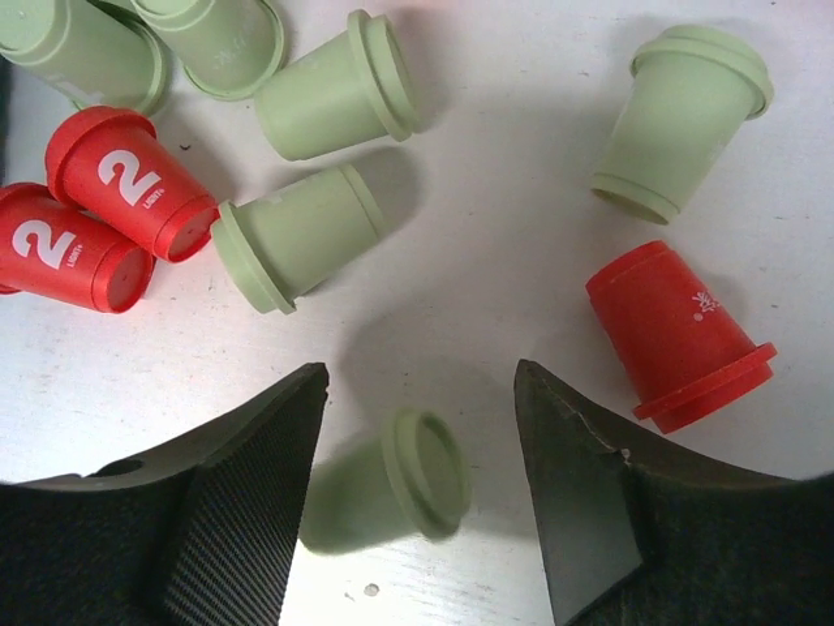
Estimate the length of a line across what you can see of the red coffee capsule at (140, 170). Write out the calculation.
Physical span ~ 2.8 cm
Edge pixels: (110, 223), (157, 141)
Apparent span = sqrt((157 - 110)**2 + (223 - 141)**2) = 95 px
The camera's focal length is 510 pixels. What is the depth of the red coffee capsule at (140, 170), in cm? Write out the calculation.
Depth = focal length * physical span / apparent span = 510 * 2.8 / 95 = 15.0 cm
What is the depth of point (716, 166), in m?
0.150
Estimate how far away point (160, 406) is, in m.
0.170
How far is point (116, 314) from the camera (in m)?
0.175
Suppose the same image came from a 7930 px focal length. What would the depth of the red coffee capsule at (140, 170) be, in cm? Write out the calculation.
Depth = focal length * physical span / apparent span = 7930 * 2.8 / 95 = 233.7 cm
